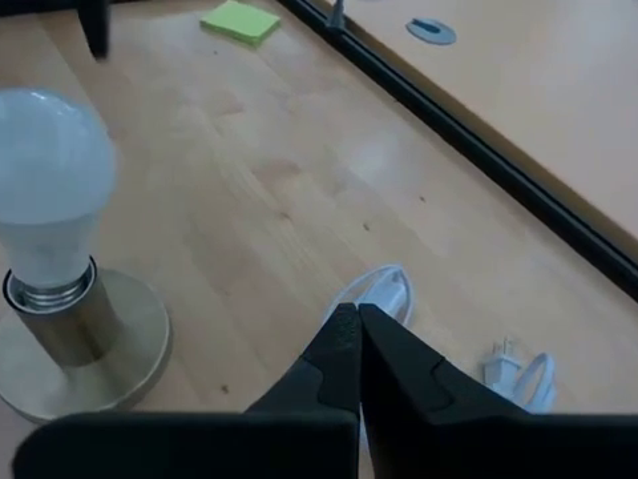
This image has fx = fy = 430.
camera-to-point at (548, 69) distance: 62.1 cm
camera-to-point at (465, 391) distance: 6.3 cm
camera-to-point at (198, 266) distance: 31.6 cm
